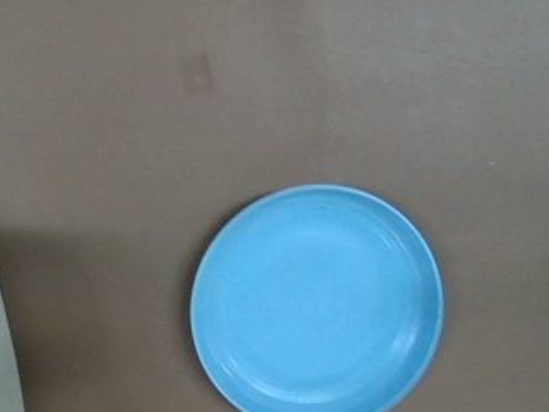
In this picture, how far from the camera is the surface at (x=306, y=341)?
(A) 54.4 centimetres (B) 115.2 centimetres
A
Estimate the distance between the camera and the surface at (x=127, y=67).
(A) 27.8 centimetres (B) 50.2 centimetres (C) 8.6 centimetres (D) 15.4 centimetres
B
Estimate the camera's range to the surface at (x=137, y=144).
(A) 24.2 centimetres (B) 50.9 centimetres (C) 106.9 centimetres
B
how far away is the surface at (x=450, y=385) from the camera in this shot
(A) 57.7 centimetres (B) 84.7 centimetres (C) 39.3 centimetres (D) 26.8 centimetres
A
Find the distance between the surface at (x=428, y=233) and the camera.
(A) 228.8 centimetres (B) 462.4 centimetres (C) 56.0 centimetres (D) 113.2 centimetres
C
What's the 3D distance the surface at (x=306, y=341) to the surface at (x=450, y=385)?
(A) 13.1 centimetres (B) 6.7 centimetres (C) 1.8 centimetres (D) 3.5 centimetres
A
